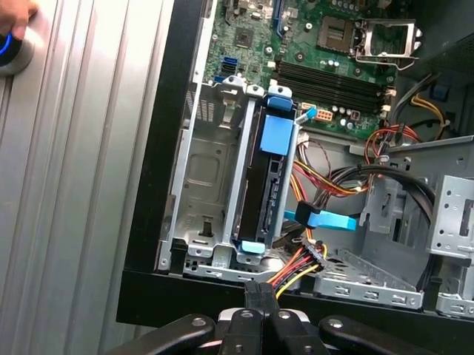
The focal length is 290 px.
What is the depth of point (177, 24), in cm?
18.7
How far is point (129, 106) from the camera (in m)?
0.36
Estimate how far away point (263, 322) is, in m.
0.11
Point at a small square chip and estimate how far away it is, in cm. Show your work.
Pixel: (244, 35)
Edge pixels: (242, 46), (245, 28)
Span in pixels = √((245 - 242)² + (46 - 28)²) = 18 px
Actual span ≈ 2.2 cm
Distance from the camera = focal length · actual span / span in pixels = 290 · 2.2 / 18 = 35.4 cm
